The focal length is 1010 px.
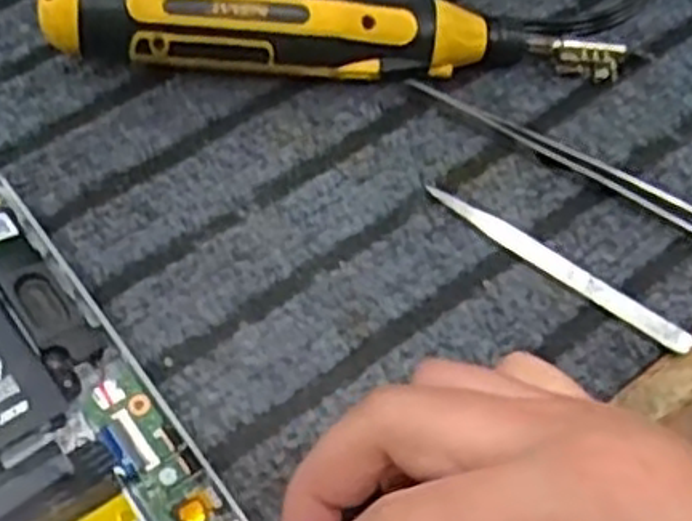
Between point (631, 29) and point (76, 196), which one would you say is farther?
point (631, 29)

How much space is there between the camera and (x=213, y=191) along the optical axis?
0.355 meters

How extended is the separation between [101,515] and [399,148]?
16.9cm

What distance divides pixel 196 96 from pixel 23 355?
127 millimetres

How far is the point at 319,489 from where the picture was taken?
0.269 m

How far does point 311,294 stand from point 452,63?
0.358ft

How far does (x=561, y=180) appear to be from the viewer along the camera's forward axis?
0.366 meters

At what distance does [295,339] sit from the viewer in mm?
326

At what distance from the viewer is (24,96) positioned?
1.221 feet

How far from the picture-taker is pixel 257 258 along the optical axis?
0.341m

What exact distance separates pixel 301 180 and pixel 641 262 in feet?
0.398

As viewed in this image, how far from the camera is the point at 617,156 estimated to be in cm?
37.5

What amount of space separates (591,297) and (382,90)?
113mm

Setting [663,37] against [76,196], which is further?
[663,37]

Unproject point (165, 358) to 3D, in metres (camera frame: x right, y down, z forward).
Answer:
(-0.057, 0.031, 0.318)

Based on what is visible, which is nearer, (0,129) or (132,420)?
(132,420)

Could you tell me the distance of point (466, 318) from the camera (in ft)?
1.094

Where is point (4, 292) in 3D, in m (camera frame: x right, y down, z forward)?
(-0.105, 0.010, 0.307)

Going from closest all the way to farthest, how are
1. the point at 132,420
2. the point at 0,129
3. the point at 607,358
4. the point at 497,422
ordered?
the point at 497,422 → the point at 132,420 → the point at 607,358 → the point at 0,129

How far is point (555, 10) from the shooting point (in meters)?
0.413

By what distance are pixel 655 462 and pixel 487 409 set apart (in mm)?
42

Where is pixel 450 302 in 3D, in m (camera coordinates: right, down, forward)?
(0.035, 0.014, 0.337)

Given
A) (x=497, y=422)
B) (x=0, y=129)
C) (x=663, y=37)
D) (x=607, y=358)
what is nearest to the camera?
(x=497, y=422)
